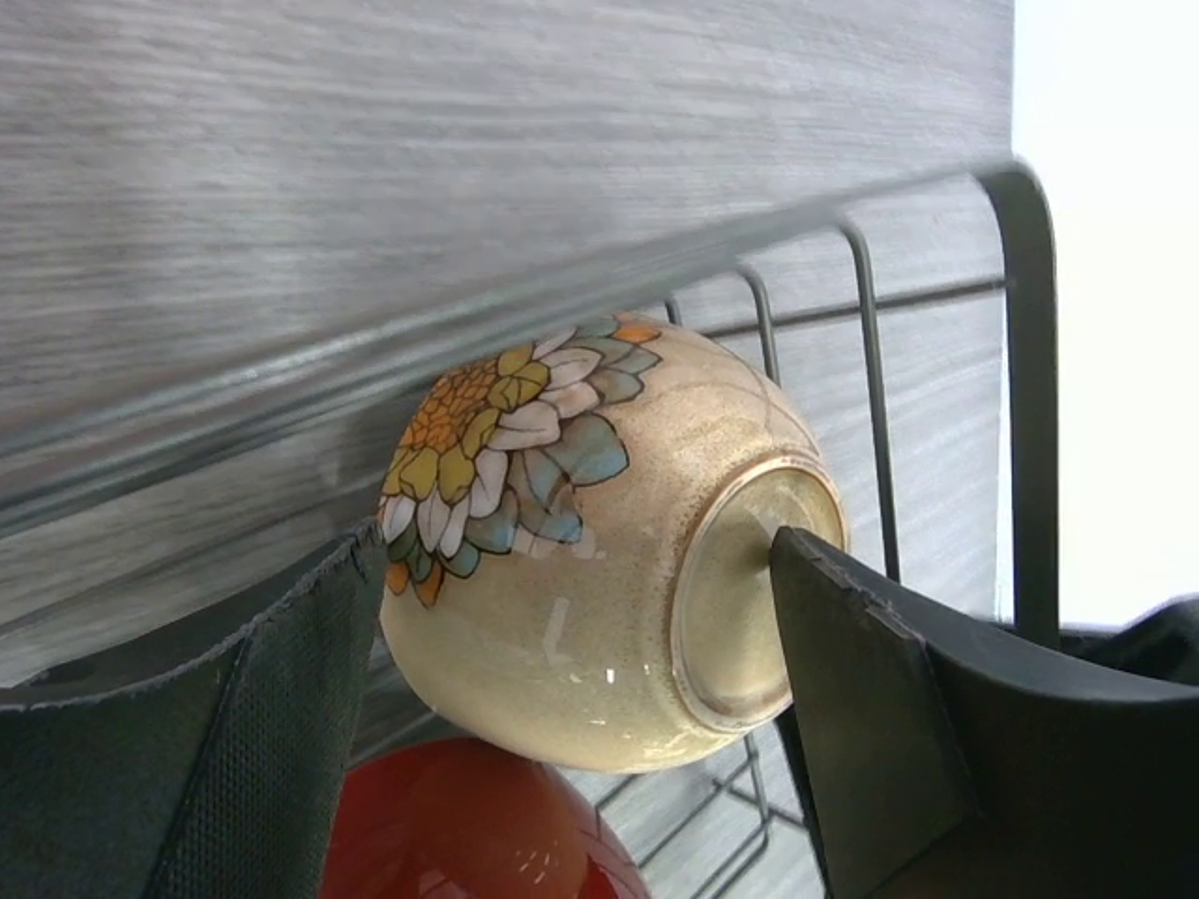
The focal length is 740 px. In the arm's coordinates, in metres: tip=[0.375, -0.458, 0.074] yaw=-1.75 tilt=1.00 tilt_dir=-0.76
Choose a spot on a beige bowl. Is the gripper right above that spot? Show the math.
Beige bowl: at (592, 486)
Going straight down, the gripper lands at: (584, 543)
Gap right in the image ~ -0.011 m
Gap up in the image ~ 0.014 m
Image right, in the arm's axes = (cos(yaw), sin(yaw)) = (cos(-1.75), sin(-1.75)) = (-0.178, -0.984)
Image up, in the arm's axes = (-sin(yaw), cos(yaw)) = (0.984, -0.178)
Move = gap right * image right + gap up * image up = -0.011 * (-0.178, -0.984) + 0.014 * (0.984, -0.178) = (0.016, 0.008) m
Target = tip + move = (0.375, -0.458) + (0.016, 0.008) = (0.391, -0.450) m
Length of the move = sqrt(0.016**2 + 0.008**2) = 0.018 m
Lined up (within 0.02 m)? 0.018 < 0.02, so yes
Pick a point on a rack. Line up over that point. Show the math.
Rack: at (210, 412)
Going straight down, the gripper lands at: (584, 543)
Gap right in the image ~ -0.053 m
Gap up in the image ~ 0.026 m
Image right, in the arm's axes = (cos(yaw), sin(yaw)) = (cos(-1.75), sin(-1.75)) = (-0.178, -0.984)
Image up, in the arm's axes = (-sin(yaw), cos(yaw)) = (0.984, -0.178)
Move = gap right * image right + gap up * image up = -0.053 * (-0.178, -0.984) + 0.026 * (0.984, -0.178) = (0.035, 0.048) m
Target = tip + move = (0.375, -0.458) + (0.035, 0.048) = (0.410, -0.410) m
Length of the move = sqrt(0.035**2 + 0.048**2) = 0.059 m
Lined up to begin with (within 0.02 m)? 0.059 >= 0.02, so no
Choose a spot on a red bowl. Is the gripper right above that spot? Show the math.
Red bowl: at (446, 819)
Going straight down, the gripper lands at: (584, 543)
Gap right in the image ~ -0.027 m
Gap up in the image ~ -0.053 m
Image right, in the arm's axes = (cos(yaw), sin(yaw)) = (cos(-1.75), sin(-1.75)) = (-0.178, -0.984)
Image up, in the arm's axes = (-sin(yaw), cos(yaw)) = (0.984, -0.178)
Move = gap right * image right + gap up * image up = -0.027 * (-0.178, -0.984) + (-0.053) * (0.984, -0.178) = (-0.047, 0.036) m
Target = tip + move = (0.375, -0.458) + (-0.047, 0.036) = (0.328, -0.422) m
Length of the move = sqrt((-0.047)**2 + 0.036**2) = 0.059 m
Lined up (within 0.02 m)? 0.059 >= 0.02, so no
